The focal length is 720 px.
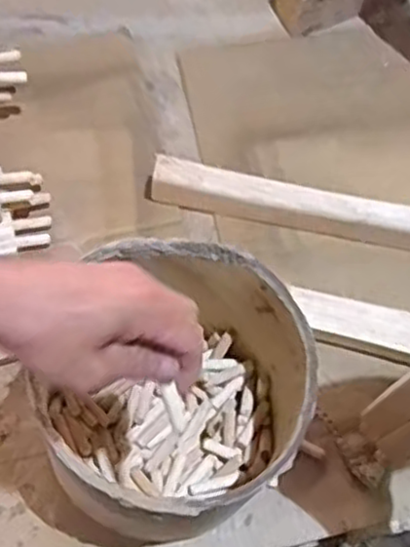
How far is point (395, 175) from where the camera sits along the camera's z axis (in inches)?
32.80

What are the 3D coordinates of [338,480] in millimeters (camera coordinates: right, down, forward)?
(128, 198, 670)

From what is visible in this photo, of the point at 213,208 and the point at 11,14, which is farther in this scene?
the point at 11,14

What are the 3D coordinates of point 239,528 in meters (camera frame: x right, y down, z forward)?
(0.032, 0.238, 0.644)

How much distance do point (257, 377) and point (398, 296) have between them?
0.720 ft

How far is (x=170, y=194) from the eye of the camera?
780 millimetres

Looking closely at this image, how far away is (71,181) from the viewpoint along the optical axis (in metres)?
0.784

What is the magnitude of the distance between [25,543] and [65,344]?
33.7 centimetres

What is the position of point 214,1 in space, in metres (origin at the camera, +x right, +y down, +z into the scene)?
(0.010, -0.316, 0.909)

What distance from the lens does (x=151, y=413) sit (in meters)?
0.624

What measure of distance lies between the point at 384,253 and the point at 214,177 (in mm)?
196

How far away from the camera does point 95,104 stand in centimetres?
81.8

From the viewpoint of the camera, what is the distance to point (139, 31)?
878mm

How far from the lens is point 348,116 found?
0.834 m

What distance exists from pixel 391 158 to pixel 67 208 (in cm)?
36.1

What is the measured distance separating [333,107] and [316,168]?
7.0cm

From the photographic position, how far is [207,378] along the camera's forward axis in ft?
2.122

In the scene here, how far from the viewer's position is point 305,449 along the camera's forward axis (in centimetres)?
67.7

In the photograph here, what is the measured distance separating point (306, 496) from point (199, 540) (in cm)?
11.0
